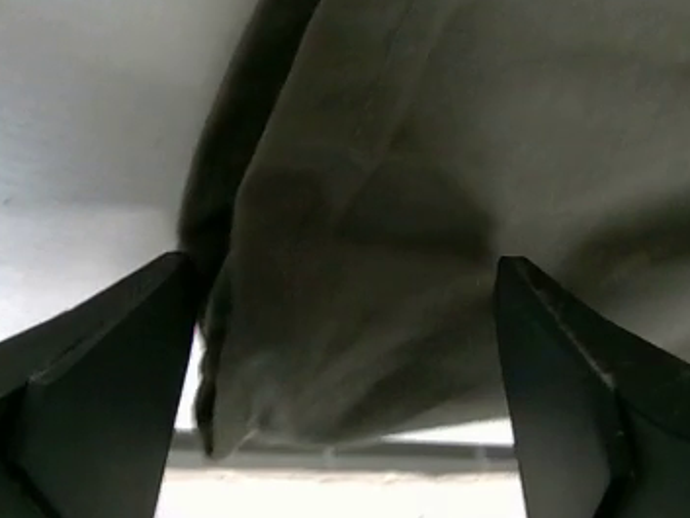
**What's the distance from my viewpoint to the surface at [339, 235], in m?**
~0.157 m

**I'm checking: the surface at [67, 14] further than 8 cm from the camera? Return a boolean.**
true

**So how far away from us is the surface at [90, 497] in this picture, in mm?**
~101 mm

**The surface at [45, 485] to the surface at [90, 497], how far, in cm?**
~1.5 cm

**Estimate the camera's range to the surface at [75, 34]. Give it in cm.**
~12.1 cm

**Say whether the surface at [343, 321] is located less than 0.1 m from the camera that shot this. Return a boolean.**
false

